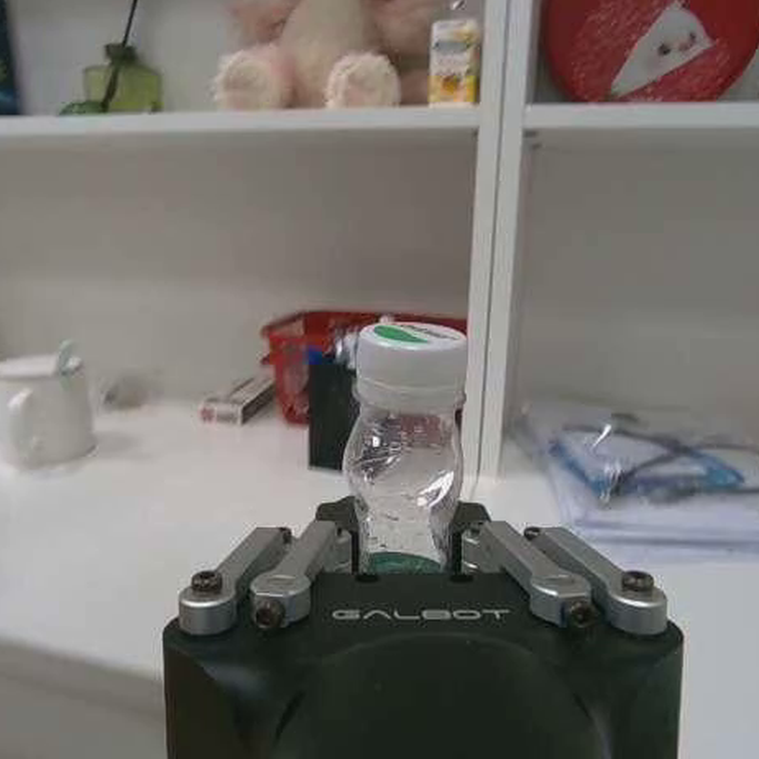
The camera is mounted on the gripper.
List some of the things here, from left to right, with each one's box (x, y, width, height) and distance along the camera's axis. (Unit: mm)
1. green glass bottle: [84, 43, 79, 70], 843 mm
2. small white box: [199, 375, 75, 51], 789 mm
3. red plastic basket: [261, 310, 206, 114], 717 mm

